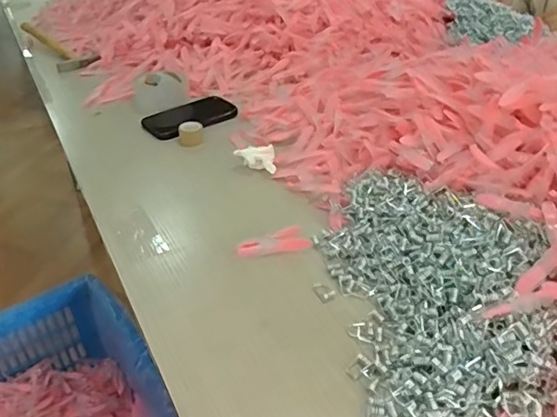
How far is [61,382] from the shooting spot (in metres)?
0.947

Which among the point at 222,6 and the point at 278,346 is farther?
the point at 222,6

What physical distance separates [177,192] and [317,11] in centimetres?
56.4

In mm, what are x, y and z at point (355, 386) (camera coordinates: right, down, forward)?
(63, 146, 398)

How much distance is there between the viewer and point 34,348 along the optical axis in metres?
0.961

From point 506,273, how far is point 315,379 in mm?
196

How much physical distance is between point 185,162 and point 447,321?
1.342ft

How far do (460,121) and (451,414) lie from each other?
0.358m

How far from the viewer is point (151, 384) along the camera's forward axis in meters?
0.775

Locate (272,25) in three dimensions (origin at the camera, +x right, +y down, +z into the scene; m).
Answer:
(-0.012, -0.366, 0.968)

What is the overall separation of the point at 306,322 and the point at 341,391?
2.95 inches

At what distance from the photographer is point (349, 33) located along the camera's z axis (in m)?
0.966

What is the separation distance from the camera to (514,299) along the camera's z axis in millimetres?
405

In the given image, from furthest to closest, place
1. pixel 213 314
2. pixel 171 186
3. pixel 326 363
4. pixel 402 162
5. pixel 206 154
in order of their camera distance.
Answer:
1. pixel 206 154
2. pixel 171 186
3. pixel 402 162
4. pixel 213 314
5. pixel 326 363

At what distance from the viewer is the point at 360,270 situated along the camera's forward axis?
0.496m

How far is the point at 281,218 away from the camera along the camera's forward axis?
1.852 ft

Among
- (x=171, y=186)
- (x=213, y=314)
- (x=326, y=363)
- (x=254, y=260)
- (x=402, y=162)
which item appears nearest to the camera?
(x=326, y=363)

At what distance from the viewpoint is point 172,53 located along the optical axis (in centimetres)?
97.2

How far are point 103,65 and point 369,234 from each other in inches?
27.49

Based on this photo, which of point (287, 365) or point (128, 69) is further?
point (128, 69)

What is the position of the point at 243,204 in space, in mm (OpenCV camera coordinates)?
(-43, -5, 588)

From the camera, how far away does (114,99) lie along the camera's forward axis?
842 mm

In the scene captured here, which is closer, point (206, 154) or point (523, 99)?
point (523, 99)
